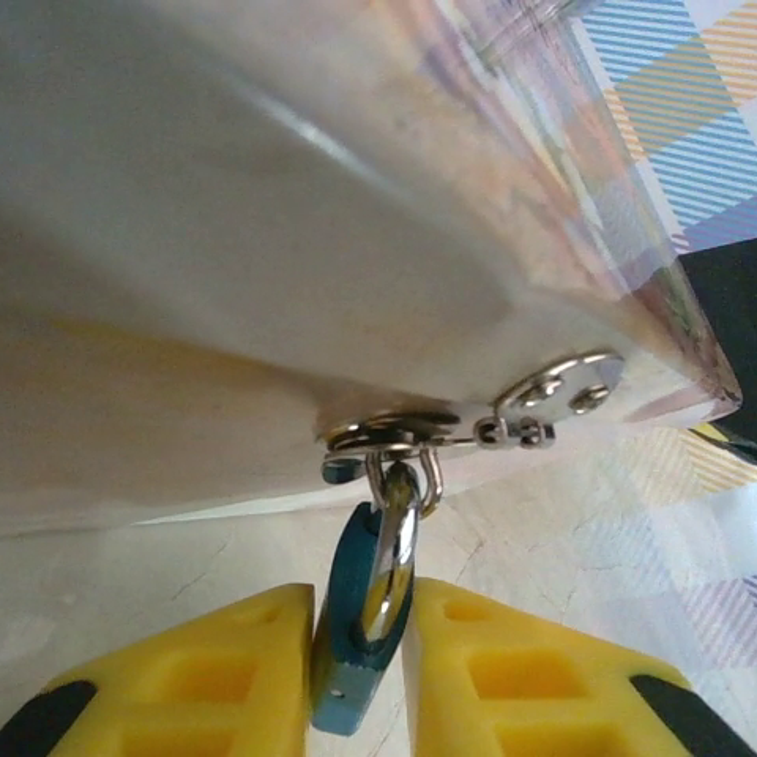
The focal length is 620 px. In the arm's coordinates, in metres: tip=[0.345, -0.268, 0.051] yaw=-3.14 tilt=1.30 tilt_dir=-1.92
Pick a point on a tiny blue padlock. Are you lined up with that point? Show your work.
Tiny blue padlock: at (363, 623)
Going straight down, the gripper lands at: (216, 654)
Gap right in the image: about -0.010 m (as if seen from straight overhead; perspective puts the point's pixel right of the landing spot)
Gap up in the image: about -0.006 m (as if seen from straight overhead; perspective puts the point's pixel above the landing spot)
Image right, in the arm's axes = (cos(yaw), sin(yaw)) = (cos(-3.14), sin(-3.14)) = (-1.000, -0.002)
Image up, in the arm's axes = (-sin(yaw), cos(yaw)) = (0.002, -1.000)
Move = gap right * image right + gap up * image up = -0.010 * (-1.000, -0.002) + (-0.006) * (0.002, -1.000) = (0.010, 0.006) m
New position = tip + move = (0.345, -0.268) + (0.010, 0.006) = (0.355, -0.262) m
Length of the move = sqrt(0.010^2 + 0.006^2) = 0.012 m
Lined up (within 0.02 m)? 0.012 < 0.02, so yes
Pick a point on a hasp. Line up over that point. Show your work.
Hasp: at (410, 429)
Going straight down, the gripper lands at: (216, 654)
Gap right in the image: about -0.019 m (as if seen from straight overhead; perspective puts the point's pixel right of the landing spot)
Gap up in the image: about 0.013 m
Image right, in the arm's axes = (cos(yaw), sin(yaw)) = (cos(-3.14), sin(-3.14)) = (-1.000, -0.002)
Image up, in the arm's axes = (-sin(yaw), cos(yaw)) = (0.002, -1.000)
Move = gap right * image right + gap up * image up = -0.019 * (-1.000, -0.002) + 0.013 * (0.002, -1.000) = (0.019, -0.013) m
New position = tip + move = (0.345, -0.268) + (0.019, -0.013) = (0.364, -0.281) m
Length of the move = sqrt(0.019^2 + (-0.013)^2) = 0.023 m
Lined up already (within 0.02 m)? 0.023 >= 0.02, so no
